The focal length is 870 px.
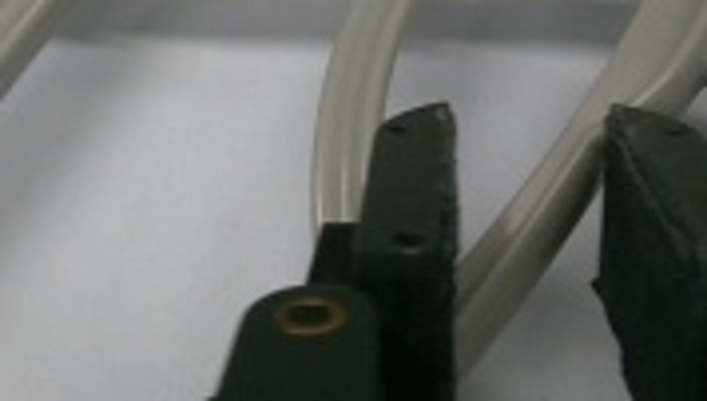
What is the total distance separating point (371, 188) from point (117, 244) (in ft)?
0.26

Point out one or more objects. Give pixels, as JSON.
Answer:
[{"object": "curved hanger bar", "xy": [550, 196]}]

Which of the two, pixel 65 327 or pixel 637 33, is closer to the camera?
pixel 637 33

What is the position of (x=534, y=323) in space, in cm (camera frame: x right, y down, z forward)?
(2.6, 1.8, 12.4)

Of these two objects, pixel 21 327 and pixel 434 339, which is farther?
pixel 21 327

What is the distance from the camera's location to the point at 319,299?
7.1cm

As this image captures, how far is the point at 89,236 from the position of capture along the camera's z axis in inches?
5.96

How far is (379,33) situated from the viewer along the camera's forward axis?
0.343ft

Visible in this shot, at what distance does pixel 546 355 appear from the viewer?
123mm

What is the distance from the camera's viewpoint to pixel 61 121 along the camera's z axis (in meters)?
0.16

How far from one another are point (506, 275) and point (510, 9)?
0.07 meters

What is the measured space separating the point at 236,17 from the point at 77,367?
0.211 ft

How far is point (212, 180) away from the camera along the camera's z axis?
0.485 feet

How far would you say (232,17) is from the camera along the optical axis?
0.517ft

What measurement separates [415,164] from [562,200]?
17 millimetres

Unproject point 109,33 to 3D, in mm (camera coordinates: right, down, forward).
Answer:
(-45, -31, 164)

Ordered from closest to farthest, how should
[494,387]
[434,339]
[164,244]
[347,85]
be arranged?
[434,339]
[347,85]
[494,387]
[164,244]

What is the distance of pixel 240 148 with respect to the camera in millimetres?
148
